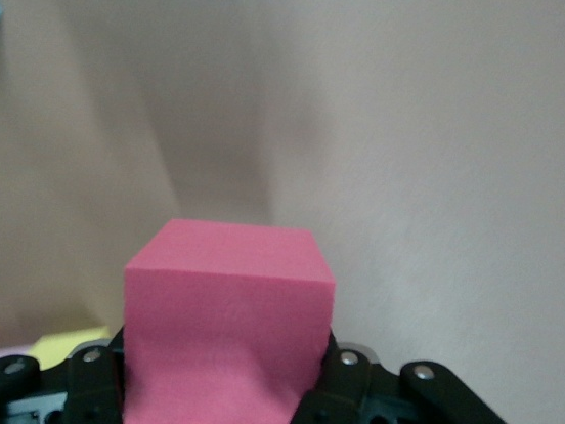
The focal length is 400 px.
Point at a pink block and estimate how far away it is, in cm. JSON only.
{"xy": [228, 301], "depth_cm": 11.2}
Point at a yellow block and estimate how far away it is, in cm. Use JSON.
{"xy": [51, 349], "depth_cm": 28.6}
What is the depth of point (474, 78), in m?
0.228
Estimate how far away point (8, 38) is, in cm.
26.4
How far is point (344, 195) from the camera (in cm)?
25.3
